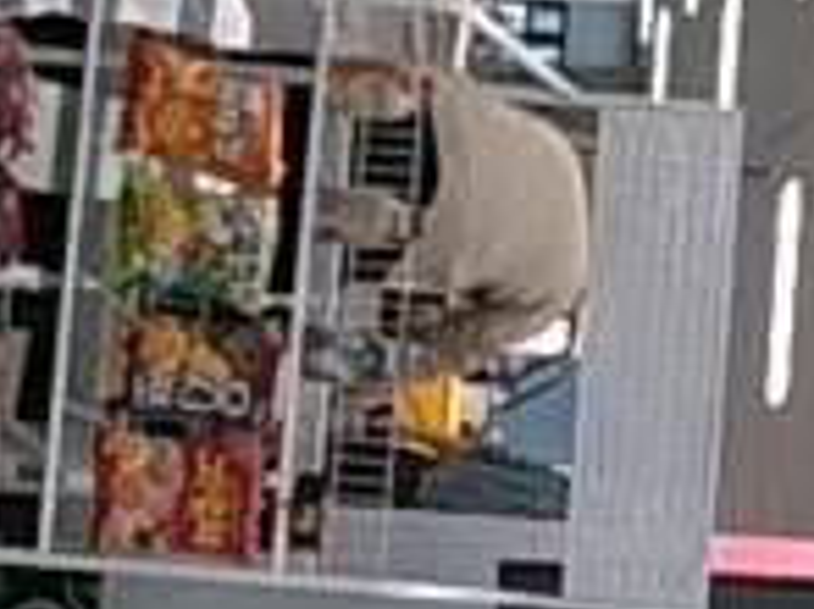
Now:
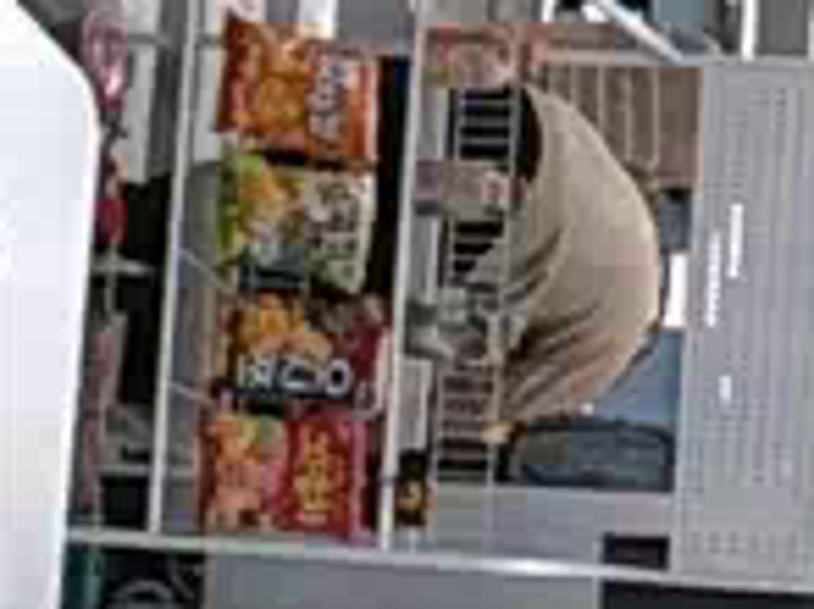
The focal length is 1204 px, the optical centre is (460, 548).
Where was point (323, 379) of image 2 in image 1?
[222, 401]
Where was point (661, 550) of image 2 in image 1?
[555, 577]
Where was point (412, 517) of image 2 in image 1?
[307, 540]
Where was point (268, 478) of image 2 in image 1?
[164, 500]
